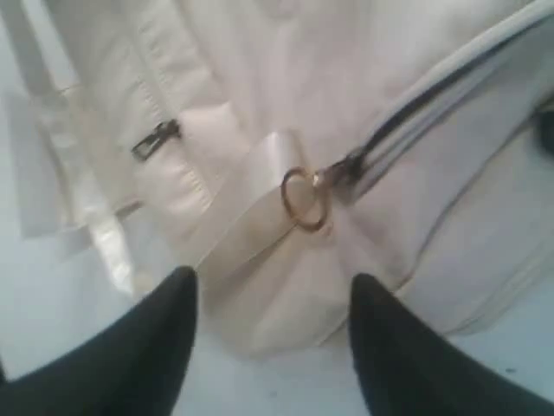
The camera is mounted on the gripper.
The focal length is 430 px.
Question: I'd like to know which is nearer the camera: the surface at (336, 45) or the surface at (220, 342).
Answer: the surface at (336, 45)

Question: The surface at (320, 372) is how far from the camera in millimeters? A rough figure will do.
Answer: about 319 mm

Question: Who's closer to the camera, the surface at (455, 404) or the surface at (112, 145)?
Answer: the surface at (455, 404)

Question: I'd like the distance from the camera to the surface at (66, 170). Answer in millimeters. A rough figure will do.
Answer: about 308 mm

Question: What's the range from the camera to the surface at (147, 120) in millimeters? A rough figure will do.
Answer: about 277 mm

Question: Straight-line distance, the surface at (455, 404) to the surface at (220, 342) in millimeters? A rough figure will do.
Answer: about 275 mm

